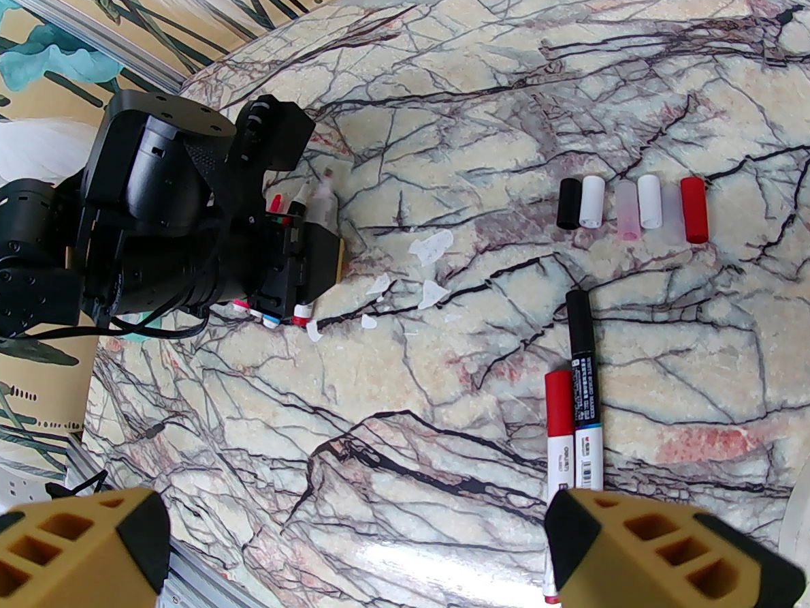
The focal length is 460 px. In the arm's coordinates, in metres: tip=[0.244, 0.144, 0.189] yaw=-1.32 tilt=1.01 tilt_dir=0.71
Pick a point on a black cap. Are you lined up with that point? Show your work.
Black cap: pixel (572, 189)
Where the gripper would land if lowered straight down: (550, 446)
Error right in the image ≈ 0.033 m
Error up in the image ≈ 0.155 m
Image right, in the arm's axes = (cos(yaw), sin(yaw)) = (cos(-1.32), sin(-1.32)) = (0.248, -0.969)
Image up, in the arm's axes = (-sin(yaw), cos(yaw)) = (0.969, 0.248)
Move = error right × image right + error up × image up = 0.033 × (0.248, -0.969) + 0.155 × (0.969, 0.248) = (0.158, 0.006) m
New position = tip + move = (0.244, 0.144) + (0.158, 0.006) = (0.402, 0.150) m
Length of the move = √(0.158² + 0.006²) = 0.158 m
Lined up (within 0.02 m)? 0.158 ≥ 0.02, so no
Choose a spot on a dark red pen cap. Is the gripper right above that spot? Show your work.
Dark red pen cap: pixel (693, 192)
Where the gripper would land if lowered straight down: (550, 446)
Error right in the image ≈ 0.113 m
Error up in the image ≈ 0.129 m
Image right, in the arm's axes = (cos(yaw), sin(yaw)) = (cos(-1.32), sin(-1.32)) = (0.248, -0.969)
Image up, in the arm's axes = (-sin(yaw), cos(yaw)) = (0.969, 0.248)
Move = error right × image right + error up × image up = 0.113 × (0.248, -0.969) + 0.129 × (0.969, 0.248) = (0.153, -0.078) m
New position = tip + move = (0.244, 0.144) + (0.153, -0.078) = (0.397, 0.066) m
Length of the move = √(0.153² + (-0.078)²) = 0.172 m
Lined up (within 0.02 m)? 0.172 ≥ 0.02, so no
